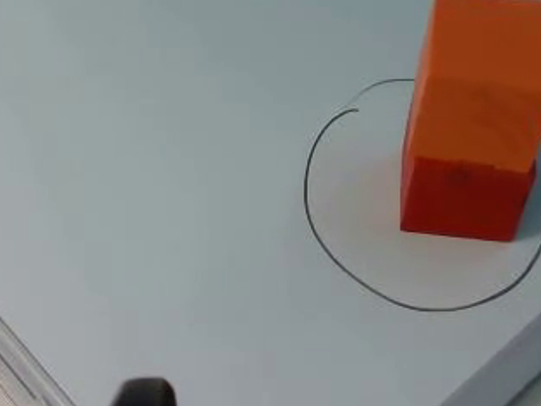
Prompt: Depth estimate for the spot at pixel [176, 334], please. Use inches. Roughly is fine.
Response: 18 in

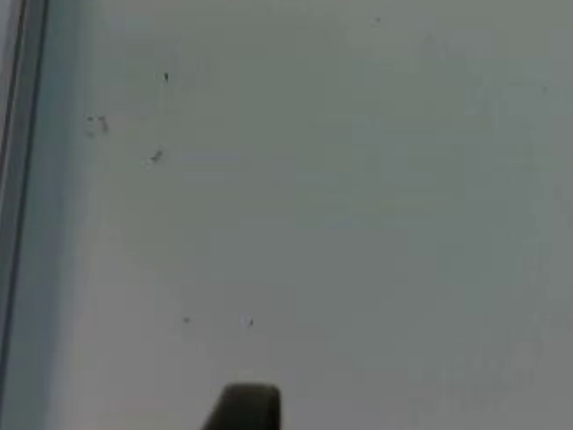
Prompt: Depth estimate for the spot at pixel [481, 94], please. Use inches. Roughly is fine.
Response: 20 in

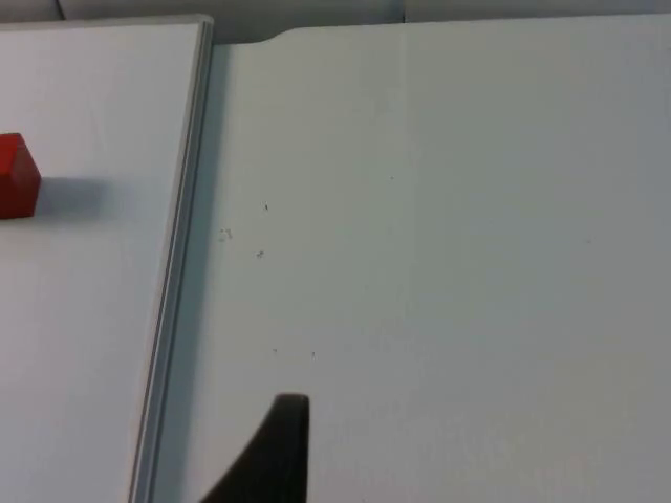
Prompt: Depth estimate for the spot at pixel [178, 195], please. Use inches. Roughly is fine.
Response: 21 in

